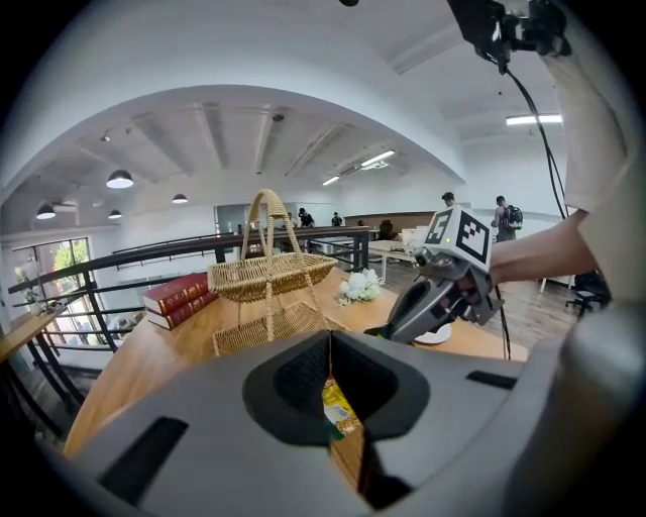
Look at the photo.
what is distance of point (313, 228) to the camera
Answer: around 1221 mm
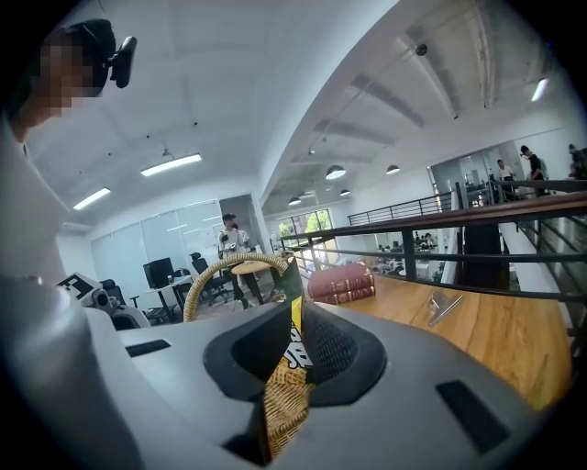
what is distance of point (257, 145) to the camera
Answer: around 2723 mm
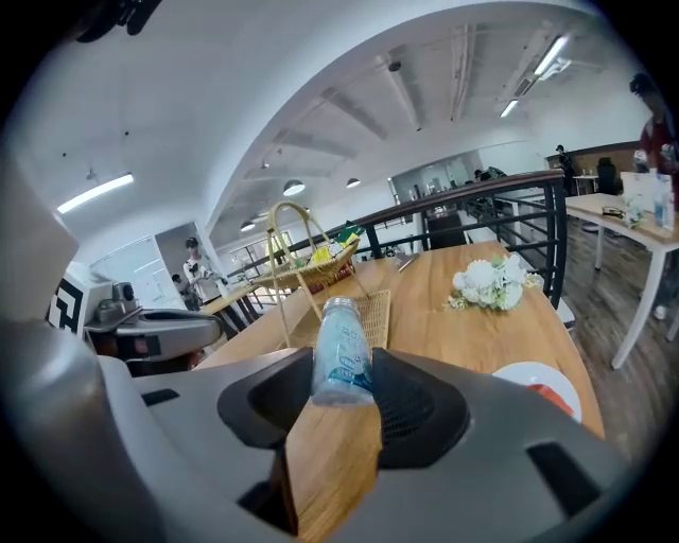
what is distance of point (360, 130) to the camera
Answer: around 3669 mm
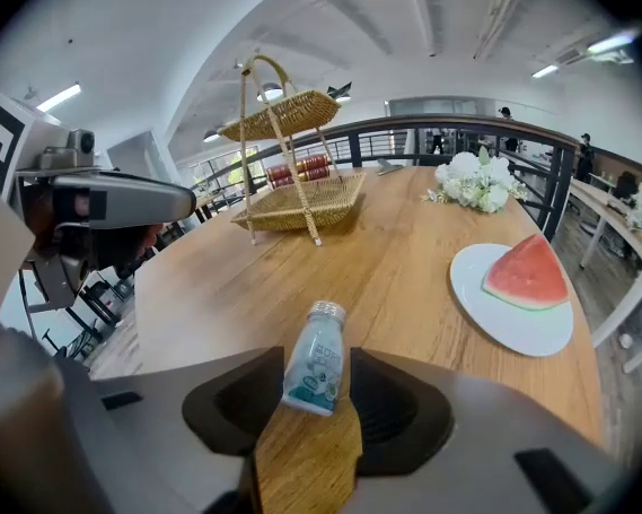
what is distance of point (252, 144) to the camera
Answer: around 4778 mm
